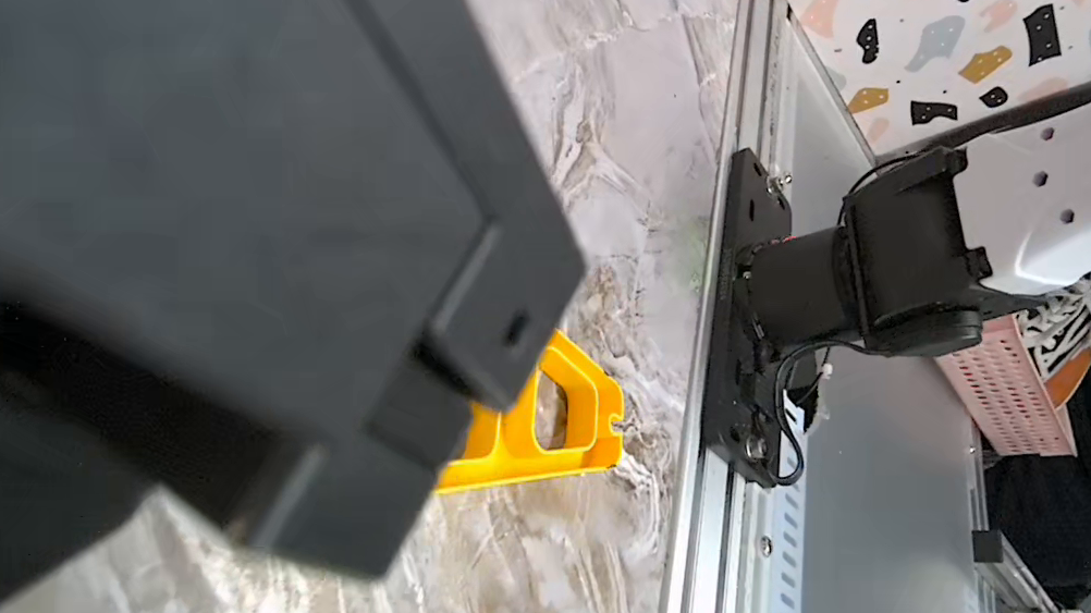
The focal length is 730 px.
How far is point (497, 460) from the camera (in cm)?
25.4
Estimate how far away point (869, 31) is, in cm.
63.4
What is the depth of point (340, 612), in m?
0.21
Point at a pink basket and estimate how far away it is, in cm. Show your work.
Location: (991, 374)
Endpoints: (973, 419), (1042, 381)
Size in pixels = sqrt((1042 - 973)**2 + (419 - 381)**2) = 79 px
Actual size ~ 8.7 cm
Depth = focal length * actual size / size in pixels = 730 * 8.7 / 79 = 80.4 cm
